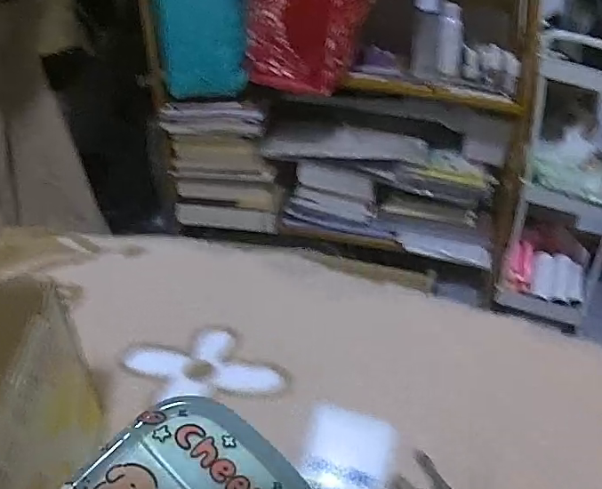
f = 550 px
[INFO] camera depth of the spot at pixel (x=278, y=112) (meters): 1.077
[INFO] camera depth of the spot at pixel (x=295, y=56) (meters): 0.874
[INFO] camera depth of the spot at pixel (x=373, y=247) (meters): 1.099
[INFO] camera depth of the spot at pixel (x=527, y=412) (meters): 0.332
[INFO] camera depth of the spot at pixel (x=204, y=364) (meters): 0.354
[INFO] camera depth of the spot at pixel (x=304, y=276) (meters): 0.455
